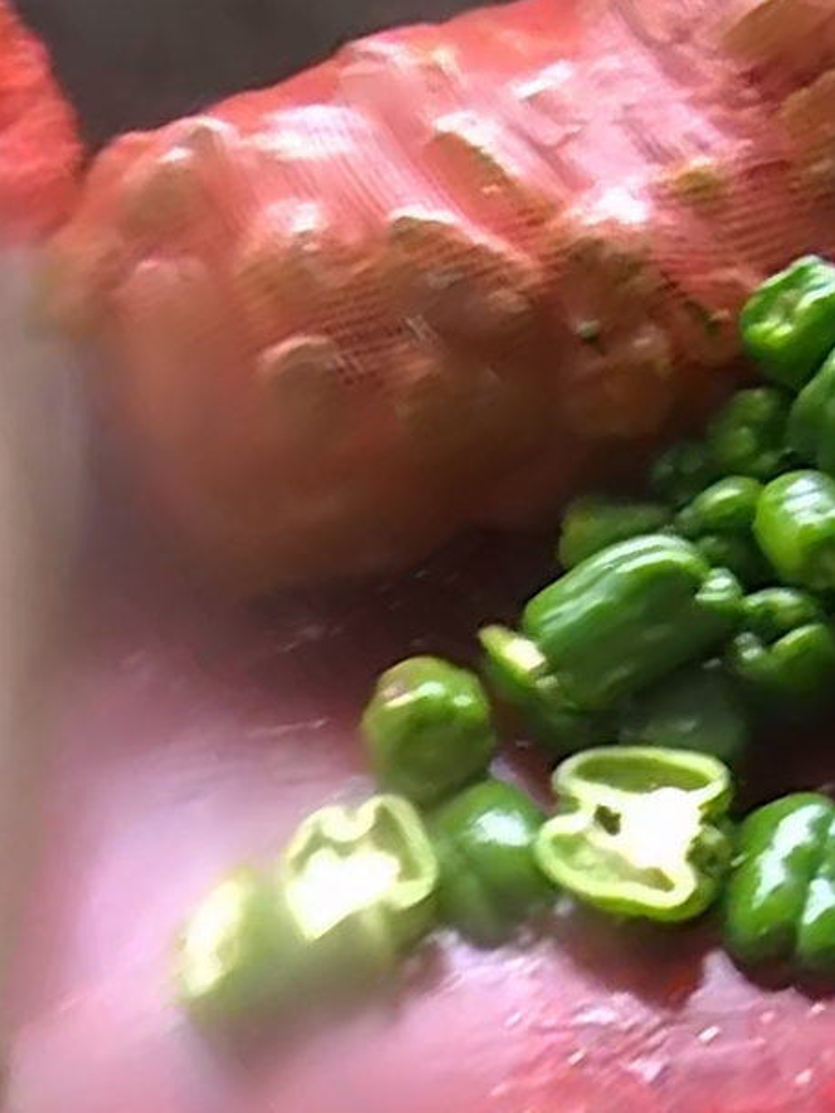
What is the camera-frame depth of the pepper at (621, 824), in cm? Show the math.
Edges: (534, 845), (729, 845)
Actual size parallel to the image plane ≈ 9.6 cm
Size in pixels = 729 − 534 = 195 px
Focal length ≈ 1300 px
Distance from the camera = focal length × actual size / size in pixels = 1300 × 9.6 / 195 = 64.0 cm
